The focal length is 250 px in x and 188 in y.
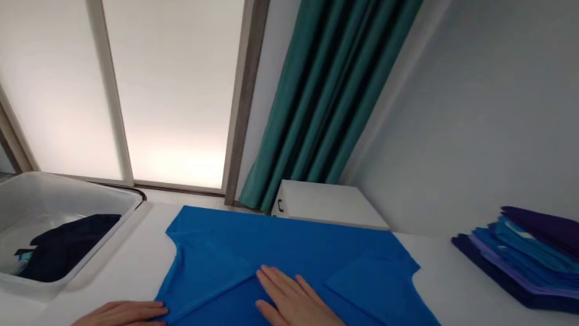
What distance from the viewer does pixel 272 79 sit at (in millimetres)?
1223

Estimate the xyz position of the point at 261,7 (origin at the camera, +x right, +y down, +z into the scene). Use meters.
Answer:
(-0.131, -0.878, 1.111)

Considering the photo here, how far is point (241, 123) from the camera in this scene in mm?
1411

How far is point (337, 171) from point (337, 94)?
1.812 ft

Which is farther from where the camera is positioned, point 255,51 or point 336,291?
point 255,51

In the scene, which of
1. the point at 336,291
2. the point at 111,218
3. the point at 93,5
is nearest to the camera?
the point at 336,291

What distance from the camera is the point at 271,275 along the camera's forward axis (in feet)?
1.305

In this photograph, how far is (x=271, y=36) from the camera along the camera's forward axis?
3.783ft

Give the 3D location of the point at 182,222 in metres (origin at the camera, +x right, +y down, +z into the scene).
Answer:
(-0.240, 0.182, 0.514)

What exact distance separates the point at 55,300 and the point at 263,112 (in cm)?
123.1

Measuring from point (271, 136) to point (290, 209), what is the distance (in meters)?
0.514

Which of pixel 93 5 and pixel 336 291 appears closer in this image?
pixel 336 291

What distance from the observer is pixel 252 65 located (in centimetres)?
124.7

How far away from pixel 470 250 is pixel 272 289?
495 millimetres

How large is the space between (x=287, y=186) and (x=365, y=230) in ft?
2.583

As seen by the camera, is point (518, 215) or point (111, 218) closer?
point (111, 218)

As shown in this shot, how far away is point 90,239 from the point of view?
444mm

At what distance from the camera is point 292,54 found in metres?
1.137

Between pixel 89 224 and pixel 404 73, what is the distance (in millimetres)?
1490

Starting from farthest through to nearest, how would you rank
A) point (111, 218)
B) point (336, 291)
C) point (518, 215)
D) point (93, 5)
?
point (93, 5) > point (518, 215) > point (111, 218) > point (336, 291)

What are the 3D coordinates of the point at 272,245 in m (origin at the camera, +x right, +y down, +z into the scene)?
(-0.033, 0.225, 0.503)

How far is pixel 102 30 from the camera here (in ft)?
3.644

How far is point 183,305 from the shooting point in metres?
0.323
